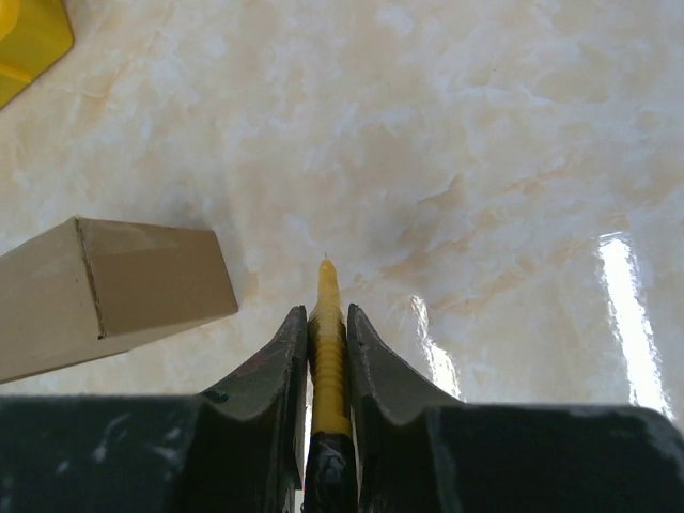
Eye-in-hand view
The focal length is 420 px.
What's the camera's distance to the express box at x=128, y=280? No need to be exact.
About 21 centimetres from the camera.
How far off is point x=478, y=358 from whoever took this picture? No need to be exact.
It's about 23 centimetres away.
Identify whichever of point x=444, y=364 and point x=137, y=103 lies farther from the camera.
Point x=137, y=103 lies farther out.
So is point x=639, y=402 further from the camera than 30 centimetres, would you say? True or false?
False.
